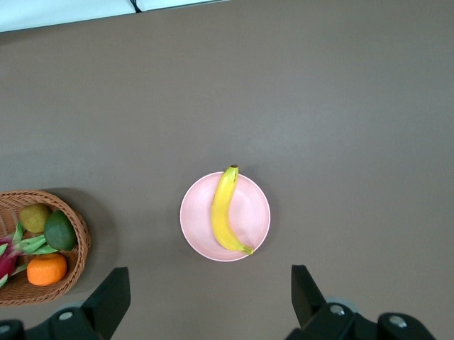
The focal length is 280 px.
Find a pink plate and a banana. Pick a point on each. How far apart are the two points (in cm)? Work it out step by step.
Pink plate: pixel (255, 212), depth ≈ 60.8 cm
Banana: pixel (225, 212), depth ≈ 58.3 cm
Offset in the image plane ≈ 6.6 cm
Depth offset = 60.8 - 58.3 = 2.5 cm
Distance = sqrt(offset in the image plane^2 + depth offset^2) = sqrt(6.6^2 + 2.5^2) = 7.1 cm
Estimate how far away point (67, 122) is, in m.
0.639
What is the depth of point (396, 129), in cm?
59.6
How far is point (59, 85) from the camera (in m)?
0.639
